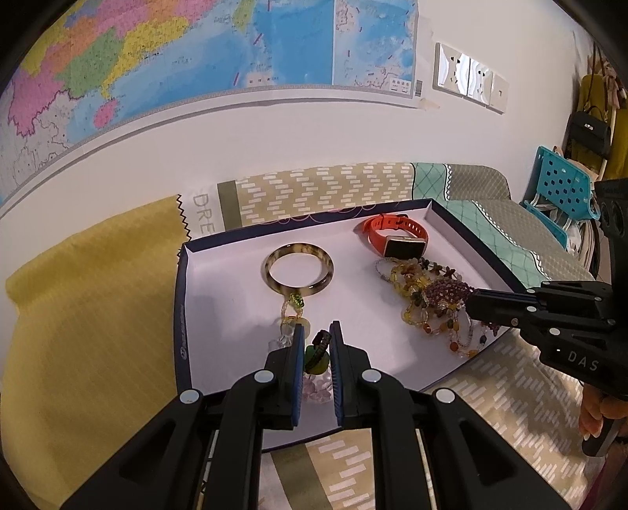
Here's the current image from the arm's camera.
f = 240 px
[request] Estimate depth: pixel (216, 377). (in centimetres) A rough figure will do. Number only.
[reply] 15
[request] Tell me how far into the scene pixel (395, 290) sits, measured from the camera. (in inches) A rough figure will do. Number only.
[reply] 8
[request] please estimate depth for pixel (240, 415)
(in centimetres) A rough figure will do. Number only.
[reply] 6
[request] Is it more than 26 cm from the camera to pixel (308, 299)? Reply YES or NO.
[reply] NO
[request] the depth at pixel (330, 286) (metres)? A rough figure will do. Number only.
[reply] 0.21
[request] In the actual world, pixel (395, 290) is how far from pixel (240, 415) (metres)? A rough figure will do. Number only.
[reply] 0.18
